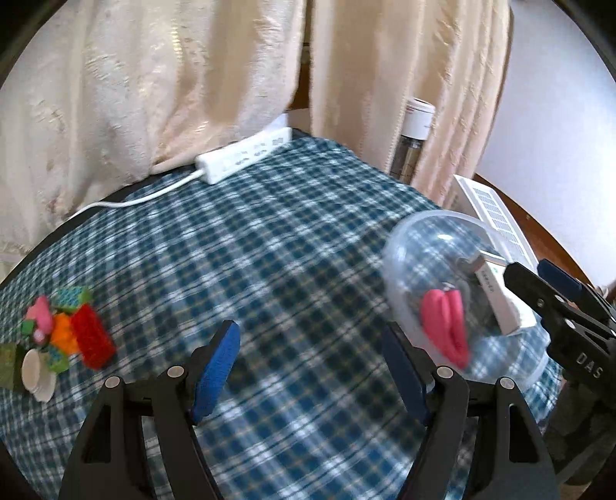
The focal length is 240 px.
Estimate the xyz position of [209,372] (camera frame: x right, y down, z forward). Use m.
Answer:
(-0.038, 0.042, 0.078)

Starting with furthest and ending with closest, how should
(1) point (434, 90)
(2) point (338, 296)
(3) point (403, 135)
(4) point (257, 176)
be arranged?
(1) point (434, 90) → (3) point (403, 135) → (4) point (257, 176) → (2) point (338, 296)

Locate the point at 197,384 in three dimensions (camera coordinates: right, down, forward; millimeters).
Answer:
(-38, 42, 67)

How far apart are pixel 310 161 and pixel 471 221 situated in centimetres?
27.6

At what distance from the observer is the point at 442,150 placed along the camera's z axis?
0.881m

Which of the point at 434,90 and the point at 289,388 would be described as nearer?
the point at 289,388

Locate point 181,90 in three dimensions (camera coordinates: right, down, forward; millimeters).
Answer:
(-208, -279, 270)

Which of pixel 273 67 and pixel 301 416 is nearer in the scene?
pixel 301 416

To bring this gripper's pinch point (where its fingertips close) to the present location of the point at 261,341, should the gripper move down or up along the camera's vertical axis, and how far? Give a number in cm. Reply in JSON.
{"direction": "down", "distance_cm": 3.0}

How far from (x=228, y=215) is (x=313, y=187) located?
12.7 cm

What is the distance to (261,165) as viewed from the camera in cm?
36.9

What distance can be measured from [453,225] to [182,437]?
1.158ft

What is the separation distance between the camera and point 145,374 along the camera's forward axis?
0.488 feet

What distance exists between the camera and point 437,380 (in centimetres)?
6.5

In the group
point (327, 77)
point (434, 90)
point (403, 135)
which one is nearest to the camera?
point (327, 77)

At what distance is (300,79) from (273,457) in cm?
59.8

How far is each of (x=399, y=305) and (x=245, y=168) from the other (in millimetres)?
320

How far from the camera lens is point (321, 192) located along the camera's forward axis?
32.2cm

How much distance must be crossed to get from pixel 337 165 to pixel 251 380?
1.154 ft

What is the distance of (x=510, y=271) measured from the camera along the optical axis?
0.388 feet

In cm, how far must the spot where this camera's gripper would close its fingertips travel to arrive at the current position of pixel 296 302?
7.7

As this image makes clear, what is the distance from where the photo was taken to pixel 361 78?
38.4cm

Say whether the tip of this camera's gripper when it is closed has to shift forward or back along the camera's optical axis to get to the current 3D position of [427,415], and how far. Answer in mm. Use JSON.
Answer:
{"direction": "back", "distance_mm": 75}

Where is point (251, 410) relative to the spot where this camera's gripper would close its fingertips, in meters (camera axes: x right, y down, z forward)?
(-0.042, 0.074, 0.014)

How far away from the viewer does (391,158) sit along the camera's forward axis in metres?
0.512

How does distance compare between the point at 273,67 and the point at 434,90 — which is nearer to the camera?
the point at 273,67

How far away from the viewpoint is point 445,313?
7.34 inches
